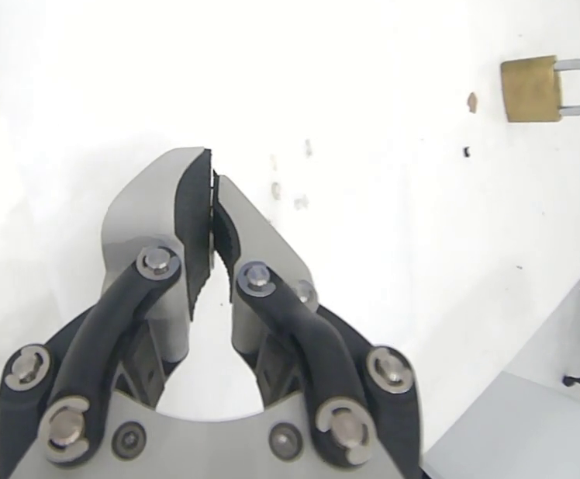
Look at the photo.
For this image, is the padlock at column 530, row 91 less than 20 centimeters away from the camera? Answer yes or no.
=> no
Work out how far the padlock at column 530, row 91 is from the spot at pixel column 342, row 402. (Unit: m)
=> 0.285 meters
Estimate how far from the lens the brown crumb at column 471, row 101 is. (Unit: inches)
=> About 10.4 inches.
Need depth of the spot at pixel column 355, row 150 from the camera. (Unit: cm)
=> I'd estimate 21.2 centimeters.
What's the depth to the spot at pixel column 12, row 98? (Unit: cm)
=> It's 11.0 centimeters away.
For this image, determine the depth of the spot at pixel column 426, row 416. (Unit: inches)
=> Maybe 12.7 inches.
